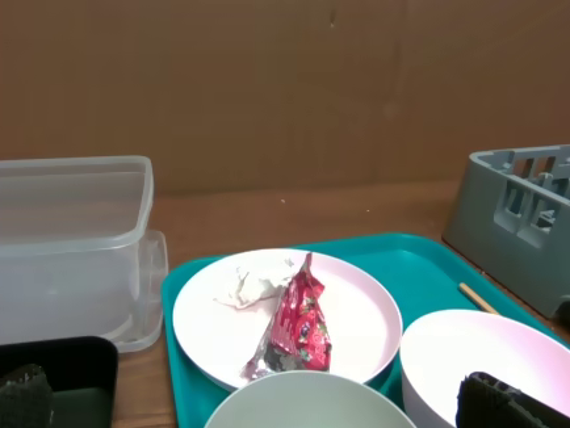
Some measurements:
Moving forward 12 in along where it's aimed, does the hand stay short of the bowl @ <302, 407>? True or false?

False.

The gripper needs to line up with the teal tray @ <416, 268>; what side-to-side move does that take?

6.7 in right.

How far must the arm move sideways so the gripper is aligned with the bowl @ <302, 407>?

1.2 in right.

What vertical correction in the tool frame aligns the tool tip with the bowl @ <302, 407>?

5.5 in down.

How far should the end effector advance along its axis to be level with the teal tray?

12.6 in.

